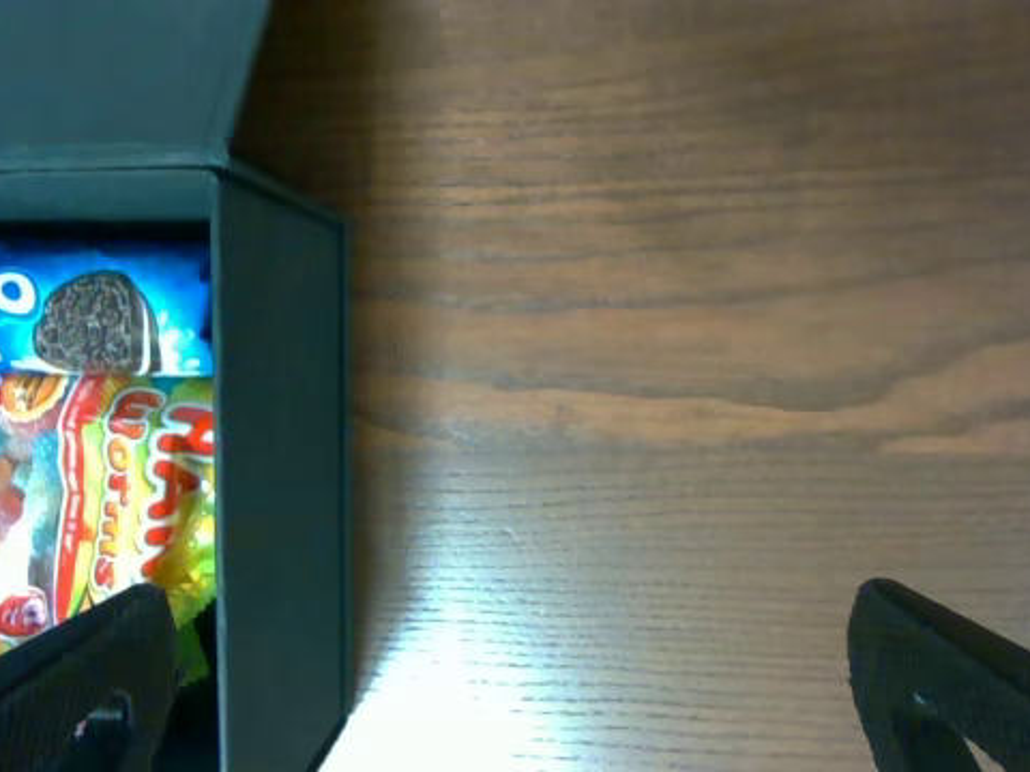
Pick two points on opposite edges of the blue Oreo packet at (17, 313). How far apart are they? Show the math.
Actual size ~ 4.2 cm
Opposite edges: (17, 236), (17, 369)
Size in pixels = 369 - 236 = 133 px
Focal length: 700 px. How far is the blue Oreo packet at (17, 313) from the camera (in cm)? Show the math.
Depth = focal length * actual size / size in pixels = 700 * 4.2 / 133 = 22.1 cm
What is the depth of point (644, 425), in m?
0.231
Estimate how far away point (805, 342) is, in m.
0.222
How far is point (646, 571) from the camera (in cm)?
23.4
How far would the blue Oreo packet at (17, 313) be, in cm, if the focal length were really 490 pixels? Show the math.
Depth = focal length * actual size / size in pixels = 490 * 4.2 / 133 = 15.5 cm
